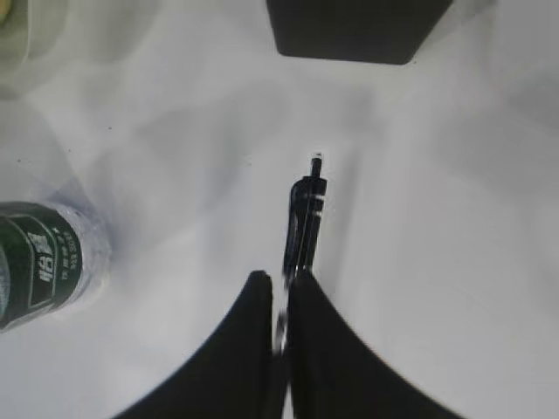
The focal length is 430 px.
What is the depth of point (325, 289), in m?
0.242
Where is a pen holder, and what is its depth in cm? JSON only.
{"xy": [358, 26], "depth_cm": 19.1}
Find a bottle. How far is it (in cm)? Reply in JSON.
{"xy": [39, 253], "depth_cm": 19.2}
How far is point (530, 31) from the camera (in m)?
0.230
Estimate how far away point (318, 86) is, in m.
0.241
